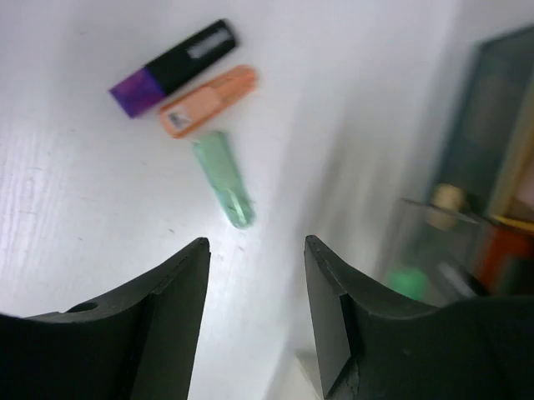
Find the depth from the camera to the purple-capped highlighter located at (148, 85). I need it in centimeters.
24.2

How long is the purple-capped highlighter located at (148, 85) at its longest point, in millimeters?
102

